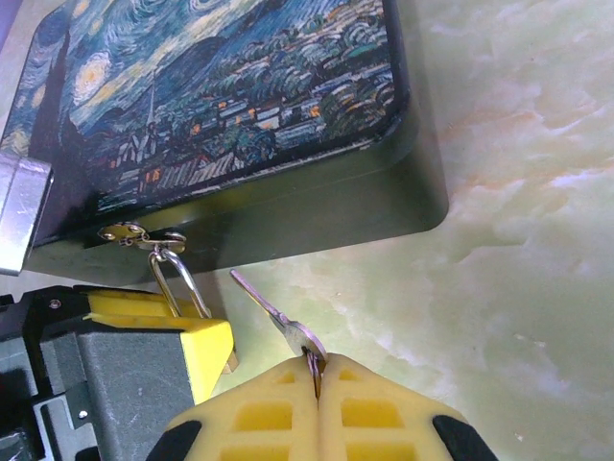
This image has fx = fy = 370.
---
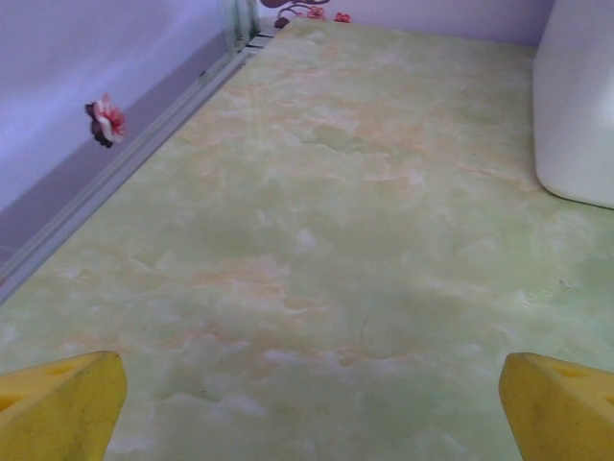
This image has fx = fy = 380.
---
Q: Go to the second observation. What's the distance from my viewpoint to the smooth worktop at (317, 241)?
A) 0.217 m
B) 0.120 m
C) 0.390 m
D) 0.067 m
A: A
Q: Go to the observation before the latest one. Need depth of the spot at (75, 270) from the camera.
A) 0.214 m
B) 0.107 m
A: A
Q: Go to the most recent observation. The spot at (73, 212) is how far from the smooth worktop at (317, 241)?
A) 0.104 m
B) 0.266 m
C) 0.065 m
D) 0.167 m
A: D
